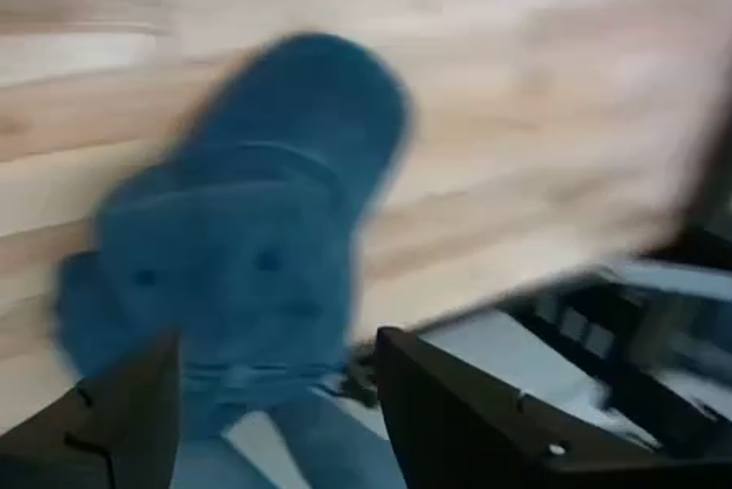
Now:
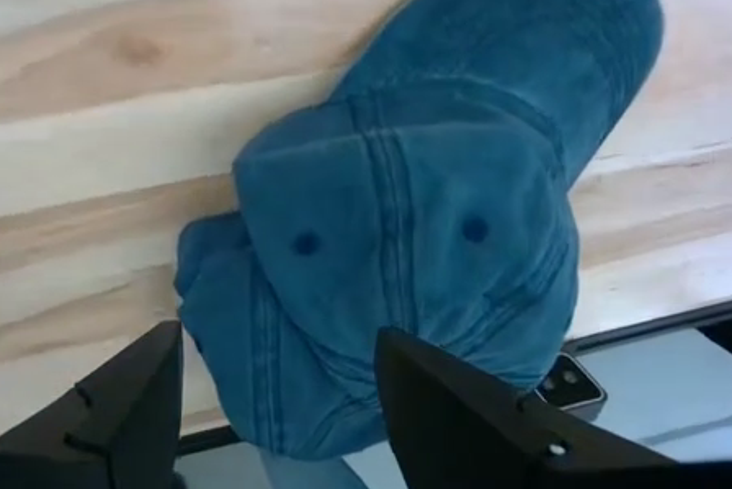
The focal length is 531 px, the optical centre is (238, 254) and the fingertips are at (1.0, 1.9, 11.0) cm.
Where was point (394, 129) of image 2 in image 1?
[210, 188]
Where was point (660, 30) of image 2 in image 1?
[410, 104]
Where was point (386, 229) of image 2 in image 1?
[205, 264]
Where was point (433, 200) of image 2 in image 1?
[238, 241]
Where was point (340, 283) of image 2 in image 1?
[173, 306]
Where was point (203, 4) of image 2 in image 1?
[60, 88]
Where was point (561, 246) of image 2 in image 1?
[333, 269]
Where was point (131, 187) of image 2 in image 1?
[7, 232]
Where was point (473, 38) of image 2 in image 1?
[273, 115]
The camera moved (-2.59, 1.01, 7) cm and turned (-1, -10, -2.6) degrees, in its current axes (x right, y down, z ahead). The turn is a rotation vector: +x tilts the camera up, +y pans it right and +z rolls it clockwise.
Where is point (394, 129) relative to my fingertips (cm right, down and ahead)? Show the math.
Same point in image 1: (210, 188)
Lens distortion: small
Corrected for the turn = (210, 188) rotated by (1, 10, 2.6) degrees = (306, 179)
Disparity in x = 306 - 394 = -88 px
Pixels from centre = 306 - 238 = 68 px
Depth = (focal length * move right - pixels from centre * move ahead) / disparity = (531 * (-2.59) - 68 * 7) / (-88) = (-1375.29 - 476) / (-88) = -1851.29 / (-88) = 21.0 cm
Right of the camera = (x - centre x) * depth / focal length = (394 - 238) * 21.0 / 531 = 6.2 cm
Down from the camera = (y - centre y) * depth / focal length = (129 - 254) * 21.0 / 531 = -4.9 cm
From the fingertips = (right, down, depth) - fingertips = (6.2, -4.9, 21.0) - (1.0, 1.9, 11.0) = (5.2, -6.8, 10.0) cm
Would closing now pinch that exact spot? no
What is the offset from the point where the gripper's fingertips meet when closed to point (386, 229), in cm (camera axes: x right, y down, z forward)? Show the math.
Same point in image 1: (205, 264)
Lens distortion: small
Corrected for the turn = (205, 264) rotated by (1, 10, 2.6) degrees = (298, 255)
Disparity in x = 298 - 386 = -88 px
Pixels from centre = 298 - 238 = 60 px
Depth = (focal length * move right - pixels from centre * move ahead) / disparity = (531 * (-2.59) - 60 * 7) / (-88) = (-1375.29 - 420) / (-88) = -1795.29 / (-88) = 20.4 cm
Right of the camera = (x - centre x) * depth / focal length = (386 - 238) * 20.4 / 531 = 5.7 cm
Down from the camera = (y - centre y) * depth / focal length = (229 - 254) * 20.4 / 531 = -1.0 cm
From the fingertips = (right, down, depth) - fingertips = (5.7, -1.0, 20.4) - (1.0, 1.9, 11.0) = (4.7, -2.9, 9.4) cm
Would closing now pinch that exact spot? no
